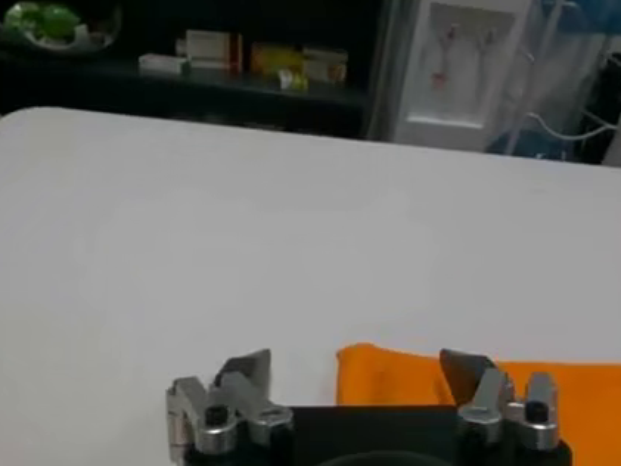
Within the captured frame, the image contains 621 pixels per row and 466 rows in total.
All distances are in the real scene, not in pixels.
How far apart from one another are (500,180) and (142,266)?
303 mm

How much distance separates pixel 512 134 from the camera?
1.61 metres

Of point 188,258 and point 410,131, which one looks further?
point 410,131

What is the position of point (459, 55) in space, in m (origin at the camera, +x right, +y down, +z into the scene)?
(0.418, -0.497, 1.346)

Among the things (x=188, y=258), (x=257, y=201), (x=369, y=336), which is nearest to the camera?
(x=369, y=336)

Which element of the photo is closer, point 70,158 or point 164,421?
point 164,421

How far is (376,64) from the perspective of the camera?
155.3cm

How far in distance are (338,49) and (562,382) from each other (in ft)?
5.16

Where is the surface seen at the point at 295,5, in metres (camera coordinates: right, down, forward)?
(-0.046, -0.738, 1.593)

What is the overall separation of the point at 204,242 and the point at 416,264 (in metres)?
0.14

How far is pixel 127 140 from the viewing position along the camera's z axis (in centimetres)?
40.8

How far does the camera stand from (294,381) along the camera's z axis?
8.94 inches

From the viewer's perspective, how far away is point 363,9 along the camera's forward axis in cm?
159.0

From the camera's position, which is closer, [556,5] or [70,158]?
[70,158]

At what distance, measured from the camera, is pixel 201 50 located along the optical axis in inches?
61.90

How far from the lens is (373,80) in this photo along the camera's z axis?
1.56 metres

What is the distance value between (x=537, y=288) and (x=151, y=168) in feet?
0.95

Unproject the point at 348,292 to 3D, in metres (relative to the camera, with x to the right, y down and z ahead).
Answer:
(0.023, 0.035, 0.282)

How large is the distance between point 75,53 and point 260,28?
568mm

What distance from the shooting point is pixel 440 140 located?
4.848ft

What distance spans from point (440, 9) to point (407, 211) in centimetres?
109.8

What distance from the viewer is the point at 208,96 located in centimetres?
150.4

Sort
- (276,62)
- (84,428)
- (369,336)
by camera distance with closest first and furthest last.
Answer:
1. (84,428)
2. (369,336)
3. (276,62)
